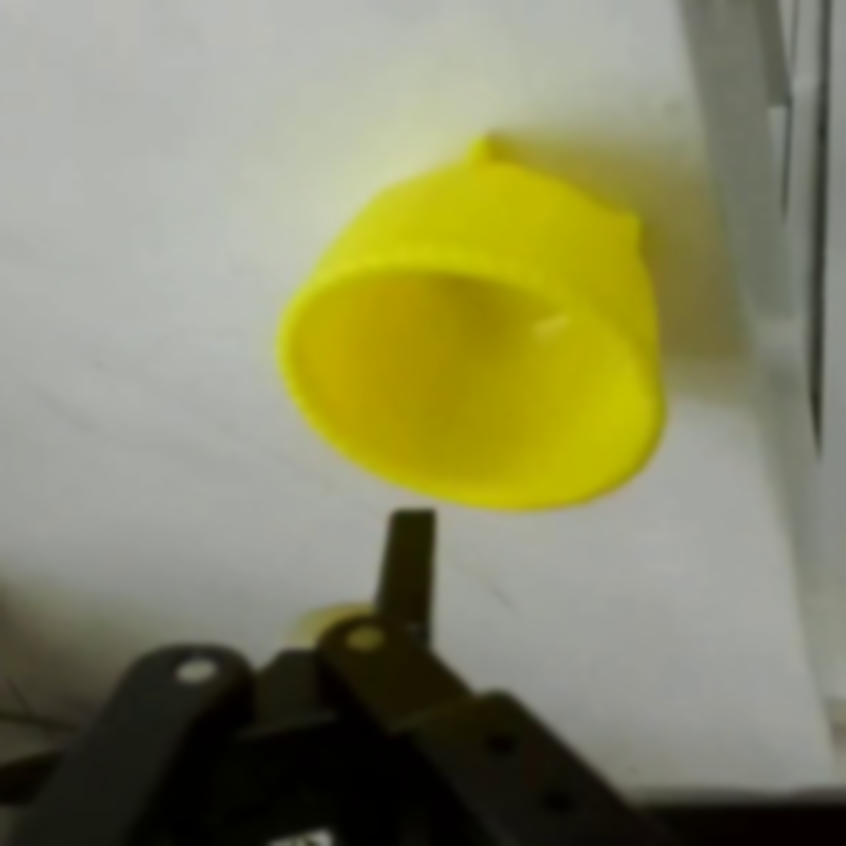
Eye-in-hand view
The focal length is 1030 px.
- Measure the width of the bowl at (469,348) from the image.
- Around 0.055 m, I'd say.
